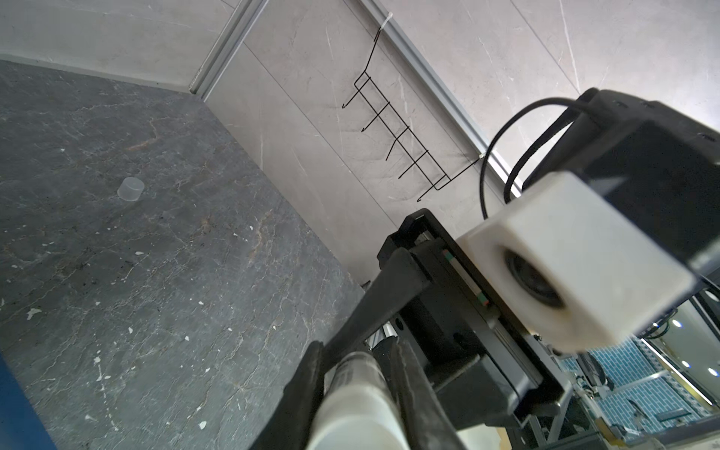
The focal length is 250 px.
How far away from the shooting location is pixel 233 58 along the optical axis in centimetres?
70.7

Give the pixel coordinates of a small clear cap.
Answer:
[131,189]

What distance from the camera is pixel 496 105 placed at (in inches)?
23.49

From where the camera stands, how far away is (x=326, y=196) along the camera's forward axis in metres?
0.754

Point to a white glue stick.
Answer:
(359,401)

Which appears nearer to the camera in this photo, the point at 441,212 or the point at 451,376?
the point at 451,376

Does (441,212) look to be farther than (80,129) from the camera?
Yes

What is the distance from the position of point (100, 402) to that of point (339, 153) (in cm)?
60.4

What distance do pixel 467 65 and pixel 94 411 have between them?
796mm

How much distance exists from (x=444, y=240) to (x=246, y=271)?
0.432m

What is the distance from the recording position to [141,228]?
37.5 cm

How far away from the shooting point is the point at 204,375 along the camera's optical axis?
32.6 cm

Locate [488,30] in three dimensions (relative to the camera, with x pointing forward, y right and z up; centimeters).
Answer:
(56.4, 29.1, 38.4)

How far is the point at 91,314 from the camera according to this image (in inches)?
11.05

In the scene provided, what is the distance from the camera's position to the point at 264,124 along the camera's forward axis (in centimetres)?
73.9

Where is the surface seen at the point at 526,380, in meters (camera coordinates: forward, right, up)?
(0.107, 0.071, -0.066)

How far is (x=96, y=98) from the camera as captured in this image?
1.474 feet

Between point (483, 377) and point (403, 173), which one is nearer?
point (483, 377)

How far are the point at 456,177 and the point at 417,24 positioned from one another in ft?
1.155
